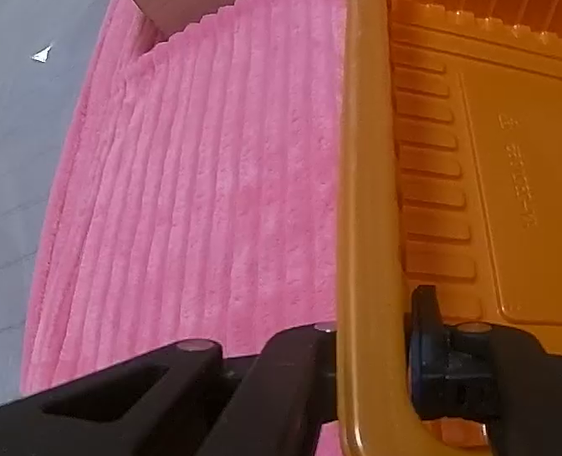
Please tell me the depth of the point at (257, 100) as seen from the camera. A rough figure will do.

Depth: 42 centimeters.

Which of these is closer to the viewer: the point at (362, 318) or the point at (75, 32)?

Looks like the point at (362, 318).

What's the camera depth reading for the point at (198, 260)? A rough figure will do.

Close to 37 centimeters.

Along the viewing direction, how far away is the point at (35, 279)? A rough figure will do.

It's about 44 centimeters away.

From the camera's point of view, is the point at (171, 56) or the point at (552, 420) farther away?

The farther one is the point at (171, 56).

